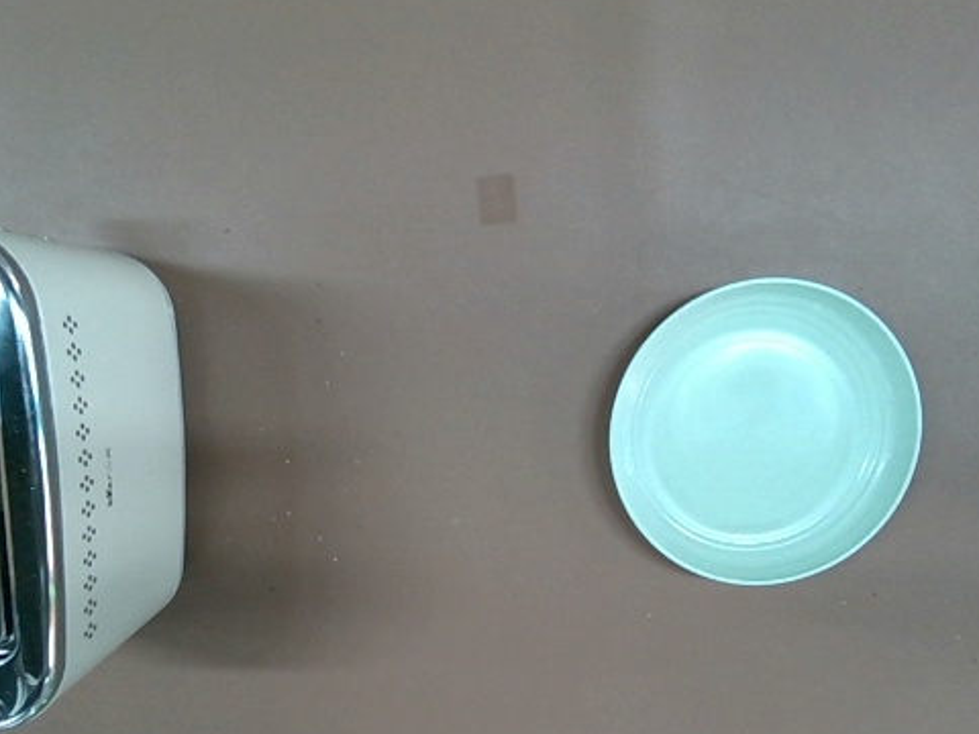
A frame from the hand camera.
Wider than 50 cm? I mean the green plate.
No
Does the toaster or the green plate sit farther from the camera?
green plate
